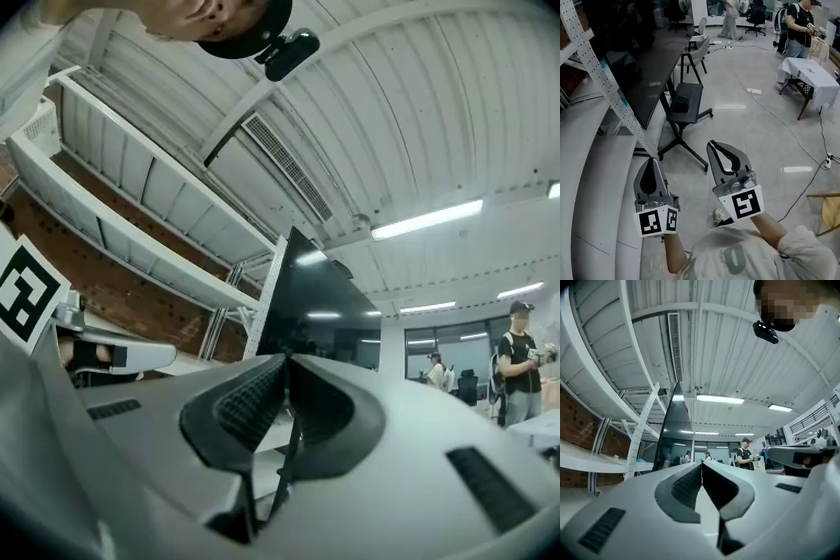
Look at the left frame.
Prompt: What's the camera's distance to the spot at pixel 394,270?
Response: 2.58 m

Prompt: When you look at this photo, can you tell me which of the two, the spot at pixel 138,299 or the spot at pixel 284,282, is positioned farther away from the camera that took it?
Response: the spot at pixel 138,299

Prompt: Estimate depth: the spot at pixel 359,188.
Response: 1.53 m

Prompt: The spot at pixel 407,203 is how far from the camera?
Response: 1.48 m

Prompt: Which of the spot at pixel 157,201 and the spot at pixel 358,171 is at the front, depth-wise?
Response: the spot at pixel 157,201

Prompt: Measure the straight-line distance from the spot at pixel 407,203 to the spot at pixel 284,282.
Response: 1.89 m

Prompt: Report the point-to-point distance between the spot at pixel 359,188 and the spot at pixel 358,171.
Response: 0.21 m

